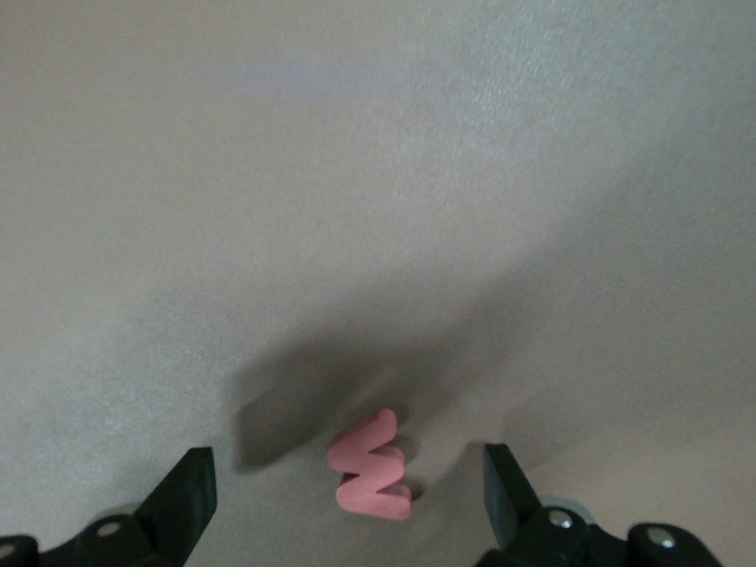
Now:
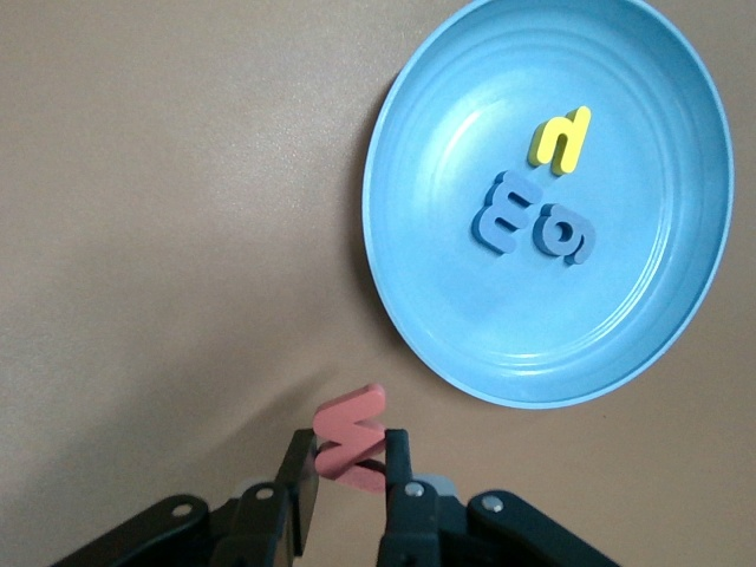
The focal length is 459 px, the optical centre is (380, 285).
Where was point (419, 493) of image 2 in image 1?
on the gripper
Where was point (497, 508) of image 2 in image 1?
on the gripper
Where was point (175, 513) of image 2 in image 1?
on the gripper
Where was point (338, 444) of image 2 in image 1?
moved
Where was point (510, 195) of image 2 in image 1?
out of view
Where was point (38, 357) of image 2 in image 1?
[521, 16]
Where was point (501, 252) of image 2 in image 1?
out of view
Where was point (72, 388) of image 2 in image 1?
[560, 64]
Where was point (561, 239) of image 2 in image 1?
out of view
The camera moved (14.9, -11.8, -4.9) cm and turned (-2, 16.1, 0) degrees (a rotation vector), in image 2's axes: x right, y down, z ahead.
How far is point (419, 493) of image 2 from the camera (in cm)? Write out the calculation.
Match in image 1: it moves with the camera, so can't triangulate
Estimated depth ≈ 11.5 cm
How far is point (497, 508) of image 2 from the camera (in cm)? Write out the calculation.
Match in image 1: it moves with the camera, so can't triangulate
Estimated depth ≈ 10.6 cm
